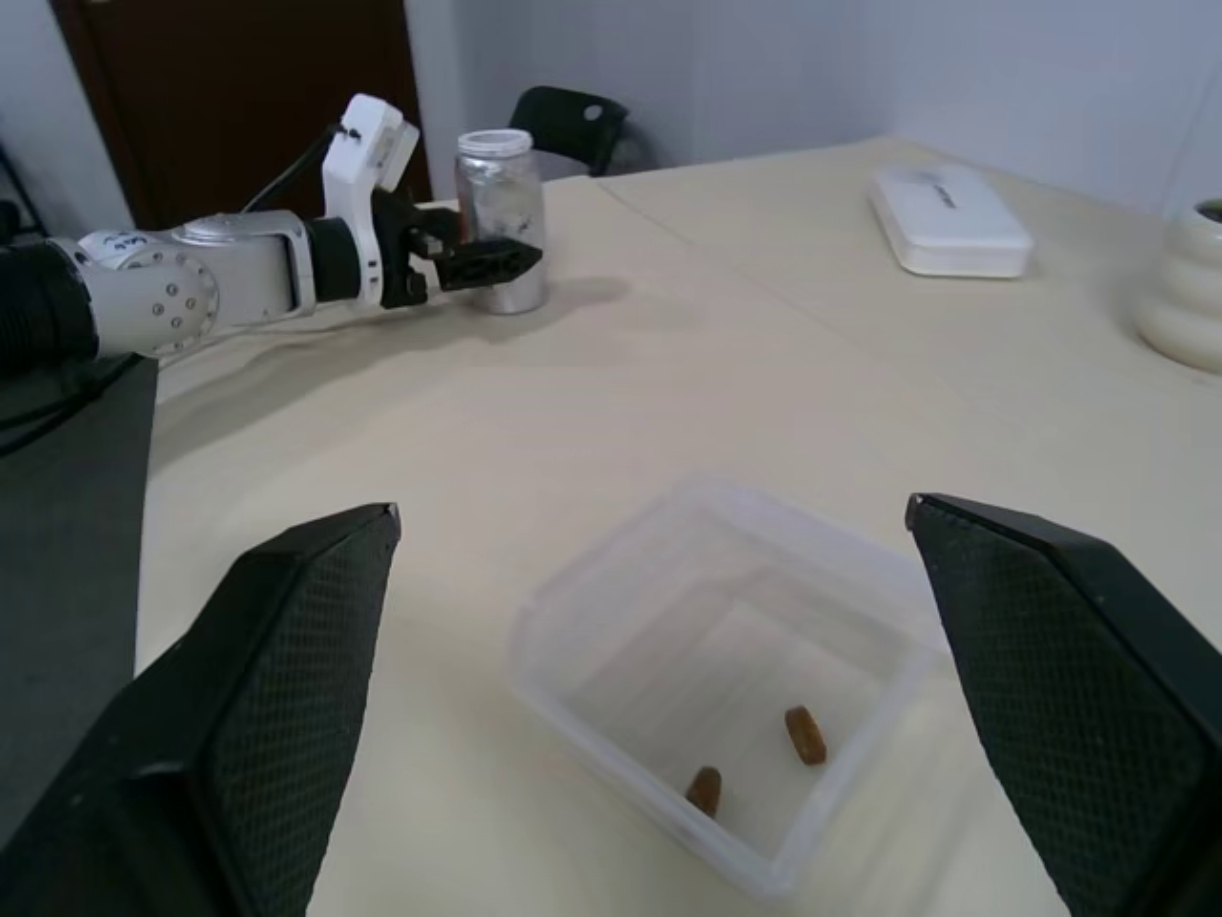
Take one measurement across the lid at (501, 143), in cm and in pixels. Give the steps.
Physical size ≈ 4.3 cm
Edges: (459, 143), (531, 143)
Apparent size = 531 - 459 = 72 px
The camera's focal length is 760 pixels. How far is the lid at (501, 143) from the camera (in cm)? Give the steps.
Depth = focal length × physical size / apparent size = 760 × 4.3 / 72 = 45.4 cm
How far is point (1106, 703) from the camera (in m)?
0.064
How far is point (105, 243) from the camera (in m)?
0.345
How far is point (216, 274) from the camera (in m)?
0.375
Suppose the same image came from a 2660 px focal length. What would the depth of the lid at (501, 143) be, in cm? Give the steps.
Depth = focal length × physical size / apparent size = 2660 × 4.3 / 72 = 158.9 cm
